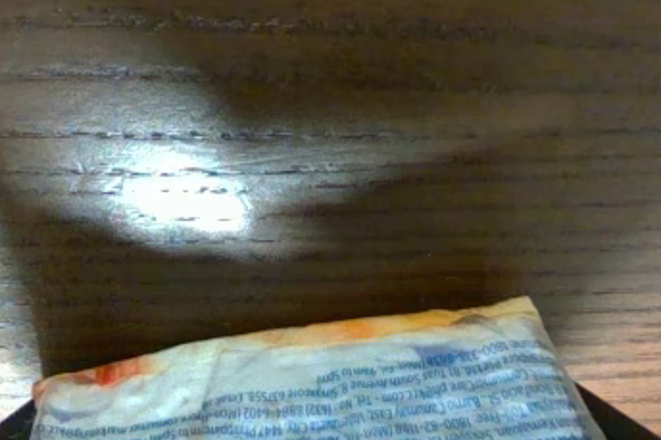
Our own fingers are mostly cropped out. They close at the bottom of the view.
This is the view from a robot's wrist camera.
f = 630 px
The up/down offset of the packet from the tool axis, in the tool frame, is 1.6 centimeters up.
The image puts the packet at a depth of 7.4 centimeters.
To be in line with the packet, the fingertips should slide 0.3 centimeters right.
